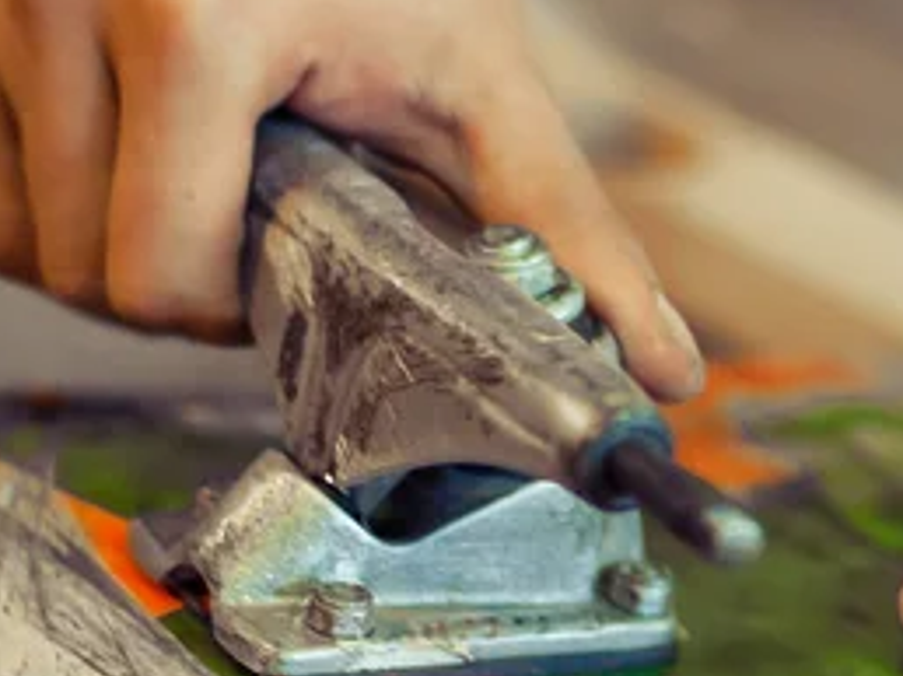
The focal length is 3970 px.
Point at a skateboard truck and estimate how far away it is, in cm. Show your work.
Location: (428, 450)
Opposite edges: (260, 134), (554, 674)
Size in the image = √((554 − 260)² + (674 − 134)²) = 615 px
Real size ≈ 8.4 cm
Depth = focal length × real size ÷ size in the image = 3970 × 8.4 ÷ 615 = 54.2 cm
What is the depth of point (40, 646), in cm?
53.5
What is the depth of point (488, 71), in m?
0.585
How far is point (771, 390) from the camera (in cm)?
67.3
